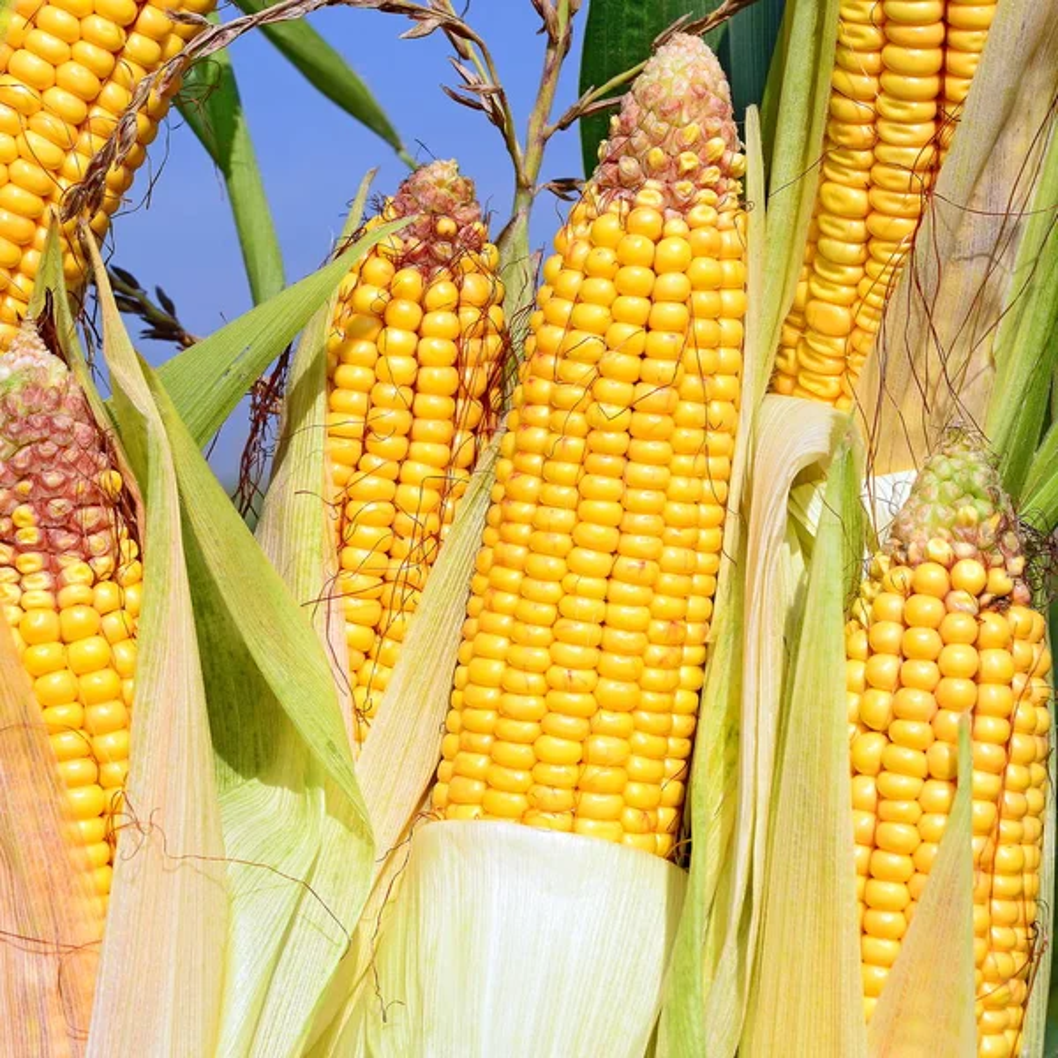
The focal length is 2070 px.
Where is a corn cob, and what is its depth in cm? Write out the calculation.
Position in the image: (610, 487)
Opposite edges: (554, 826), (688, 43)
Size in the image = √((688 - 554)² + (826 - 43)²) = 794 px
Physical size ≈ 16.9 cm
Depth = focal length · physical size / size in the image = 2070 · 16.9 / 794 = 44.1 cm
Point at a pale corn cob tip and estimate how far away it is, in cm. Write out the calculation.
Position in the image: (674, 131)
Opposite edges: (667, 207), (697, 37)
Size in the image = √((697 - 667)² + (207 - 37)²) = 173 px
Physical size ≈ 3.6 cm
Depth = focal length · physical size / size in the image = 2070 · 3.6 / 173 = 43.1 cm
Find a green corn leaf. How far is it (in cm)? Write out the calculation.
Position in the image: (931, 935)
Opposite edges: (917, 1055), (967, 716)
Size in the image = √((967 - 917)² + (1055 - 716)²) = 343 px
Physical size ≈ 6.7 cm
Depth = focal length · physical size / size in the image = 2070 · 6.7 / 343 = 40.4 cm
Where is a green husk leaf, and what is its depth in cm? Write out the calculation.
Position in the image: (722, 693)
Opposite edges: (686, 1046), (757, 122)
Size in the image = √((757 - 686)² + (1046 - 122)²) = 927 px
Physical size ≈ 19.5 cm
Depth = focal length · physical size / size in the image = 2070 · 19.5 / 927 = 43.5 cm
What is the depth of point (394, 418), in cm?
46.0
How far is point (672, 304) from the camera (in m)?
0.435
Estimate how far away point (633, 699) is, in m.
0.440
